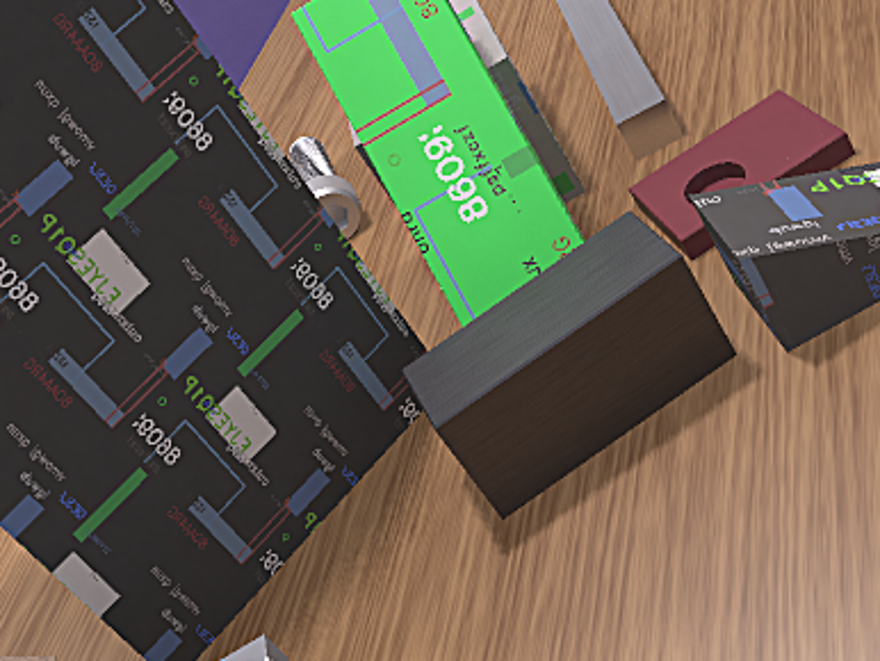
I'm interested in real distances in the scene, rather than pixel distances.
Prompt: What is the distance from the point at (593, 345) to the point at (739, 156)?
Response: About 122 mm.

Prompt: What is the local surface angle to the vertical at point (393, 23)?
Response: About 37 degrees.

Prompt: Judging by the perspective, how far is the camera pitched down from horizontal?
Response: About 34 degrees.

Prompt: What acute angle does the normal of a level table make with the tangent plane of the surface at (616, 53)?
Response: About 90 degrees.

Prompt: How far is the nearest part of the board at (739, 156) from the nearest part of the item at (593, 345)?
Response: About 23 mm.

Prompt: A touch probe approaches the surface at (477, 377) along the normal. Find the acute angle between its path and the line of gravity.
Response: About 0 degrees.

